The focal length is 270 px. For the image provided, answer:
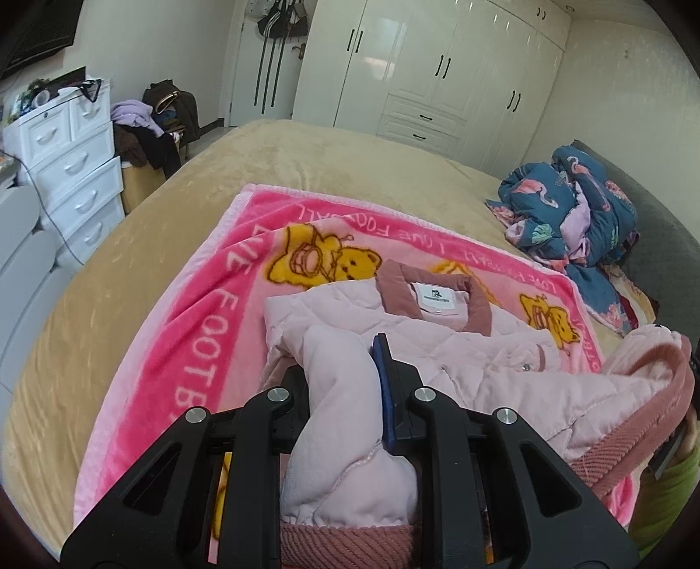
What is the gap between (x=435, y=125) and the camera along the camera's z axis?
84.36 inches

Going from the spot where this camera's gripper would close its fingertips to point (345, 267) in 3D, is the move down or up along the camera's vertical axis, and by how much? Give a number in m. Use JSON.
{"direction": "up", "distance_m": 0.058}

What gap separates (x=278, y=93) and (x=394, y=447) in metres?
3.242

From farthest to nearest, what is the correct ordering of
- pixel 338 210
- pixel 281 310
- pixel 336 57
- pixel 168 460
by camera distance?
1. pixel 336 57
2. pixel 338 210
3. pixel 281 310
4. pixel 168 460

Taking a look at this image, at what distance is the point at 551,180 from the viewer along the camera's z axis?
0.870 m

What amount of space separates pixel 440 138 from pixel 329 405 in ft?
8.902

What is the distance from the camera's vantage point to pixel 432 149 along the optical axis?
7.619ft

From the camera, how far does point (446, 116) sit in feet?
6.788

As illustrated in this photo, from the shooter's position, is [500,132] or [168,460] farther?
[500,132]

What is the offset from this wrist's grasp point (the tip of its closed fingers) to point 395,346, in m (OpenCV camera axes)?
(0.057, 0.049, 0.193)

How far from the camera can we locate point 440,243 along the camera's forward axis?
26.12 inches

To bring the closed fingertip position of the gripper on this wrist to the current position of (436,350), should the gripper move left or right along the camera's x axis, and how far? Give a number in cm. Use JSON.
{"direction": "right", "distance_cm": 11.4}

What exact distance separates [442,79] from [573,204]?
177.6 centimetres

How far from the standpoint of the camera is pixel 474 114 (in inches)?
79.39

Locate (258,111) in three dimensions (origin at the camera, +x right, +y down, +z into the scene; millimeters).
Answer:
(-1053, -1926, 2539)

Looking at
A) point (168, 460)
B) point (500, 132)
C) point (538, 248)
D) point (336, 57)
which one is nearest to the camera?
point (168, 460)

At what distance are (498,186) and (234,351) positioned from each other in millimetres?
1643

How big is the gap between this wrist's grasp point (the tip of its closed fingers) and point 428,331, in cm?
25.6

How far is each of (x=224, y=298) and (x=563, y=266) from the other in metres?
1.029

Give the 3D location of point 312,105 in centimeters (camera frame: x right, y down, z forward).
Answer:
(-33.8, -156.1, 204.0)

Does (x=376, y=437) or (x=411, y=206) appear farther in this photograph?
(x=411, y=206)

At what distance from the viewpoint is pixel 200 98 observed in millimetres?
1952

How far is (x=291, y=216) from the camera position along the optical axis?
573mm

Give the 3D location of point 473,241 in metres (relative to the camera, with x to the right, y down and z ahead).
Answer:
(0.365, -0.111, 0.731)

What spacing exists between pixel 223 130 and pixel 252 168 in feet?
8.327

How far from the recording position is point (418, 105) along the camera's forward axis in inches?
79.64

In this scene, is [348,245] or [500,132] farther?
[500,132]
